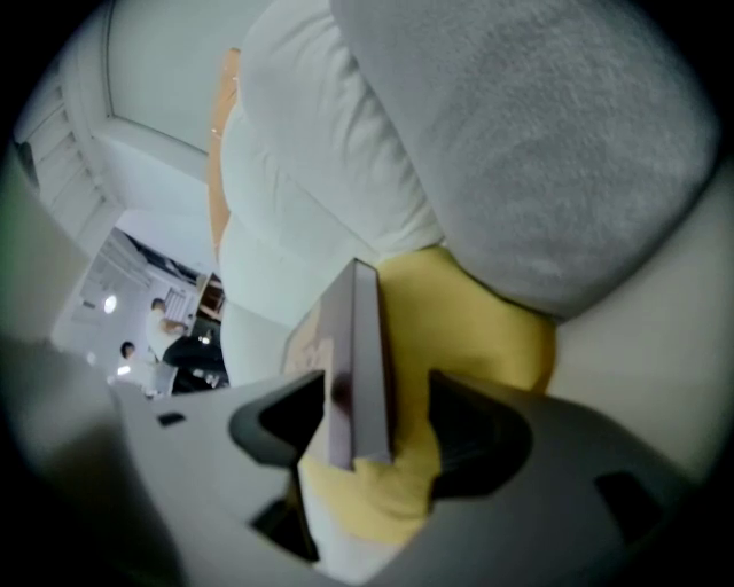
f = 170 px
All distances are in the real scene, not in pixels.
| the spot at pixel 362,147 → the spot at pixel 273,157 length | 5.5 inches |
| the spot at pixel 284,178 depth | 7.5 inches |
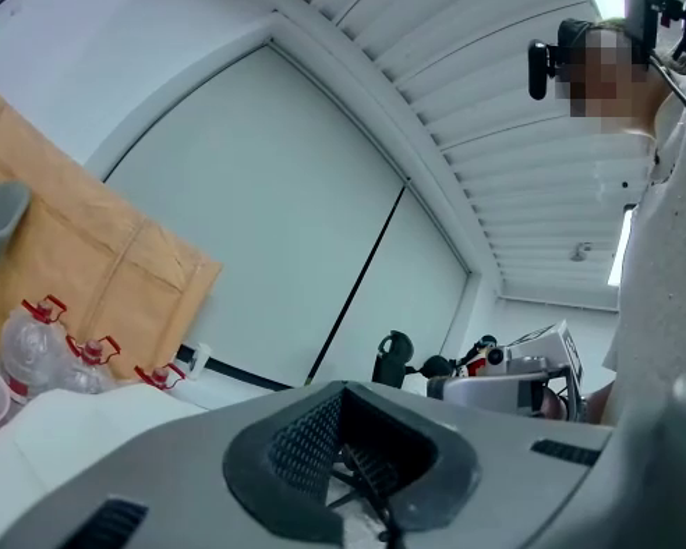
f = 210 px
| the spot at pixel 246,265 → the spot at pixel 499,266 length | 128.8 inches |
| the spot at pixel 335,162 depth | 55.5 inches |
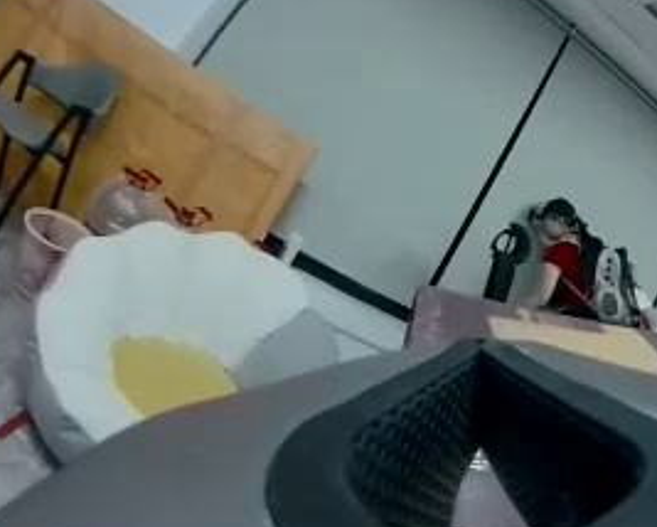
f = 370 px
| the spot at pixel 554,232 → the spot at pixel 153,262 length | 69.2 inches |
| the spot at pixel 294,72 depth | 69.1 inches |
